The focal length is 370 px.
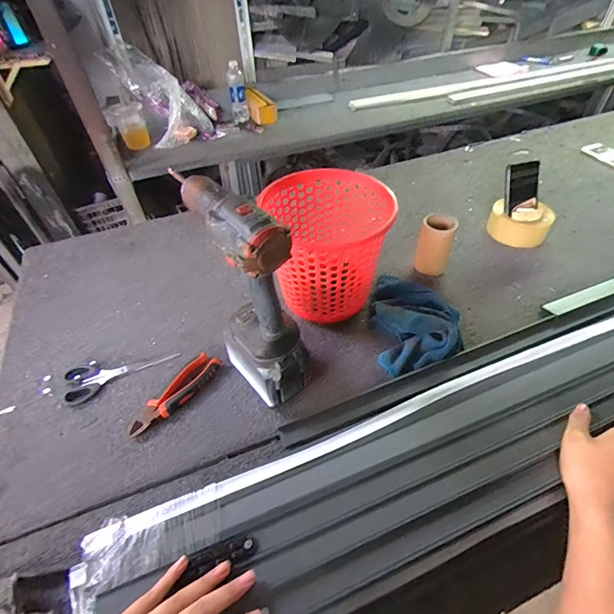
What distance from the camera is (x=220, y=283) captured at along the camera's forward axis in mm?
711

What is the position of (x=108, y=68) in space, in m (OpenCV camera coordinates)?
(-0.657, -0.789, 1.239)

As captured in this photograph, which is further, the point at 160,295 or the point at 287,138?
the point at 287,138

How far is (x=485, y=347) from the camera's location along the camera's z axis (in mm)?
573

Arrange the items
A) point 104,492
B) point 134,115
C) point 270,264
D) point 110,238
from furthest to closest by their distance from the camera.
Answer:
point 134,115, point 110,238, point 104,492, point 270,264

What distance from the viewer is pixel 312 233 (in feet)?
2.191

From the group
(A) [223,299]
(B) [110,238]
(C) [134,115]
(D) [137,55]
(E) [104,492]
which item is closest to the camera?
(E) [104,492]

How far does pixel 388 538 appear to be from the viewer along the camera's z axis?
0.369m

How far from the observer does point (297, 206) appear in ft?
2.070

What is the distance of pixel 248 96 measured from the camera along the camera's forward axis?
4.655 feet

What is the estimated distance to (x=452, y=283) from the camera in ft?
2.251

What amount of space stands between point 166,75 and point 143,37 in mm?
165

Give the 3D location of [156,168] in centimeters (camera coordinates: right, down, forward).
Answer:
(-51.9, -47.8, 128.9)

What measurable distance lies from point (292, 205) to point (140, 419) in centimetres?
39.9

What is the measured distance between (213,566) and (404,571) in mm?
186

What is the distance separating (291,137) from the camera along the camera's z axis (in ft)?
4.625

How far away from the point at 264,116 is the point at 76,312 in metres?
1.081

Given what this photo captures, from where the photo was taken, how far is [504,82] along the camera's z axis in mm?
1681

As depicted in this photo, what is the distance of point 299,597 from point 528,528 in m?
0.249

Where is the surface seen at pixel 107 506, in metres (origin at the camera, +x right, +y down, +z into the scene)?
(-0.239, 0.240, 0.449)

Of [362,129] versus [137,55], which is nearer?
[137,55]

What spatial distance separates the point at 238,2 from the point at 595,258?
4.572 ft

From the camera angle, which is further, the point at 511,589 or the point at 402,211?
the point at 402,211
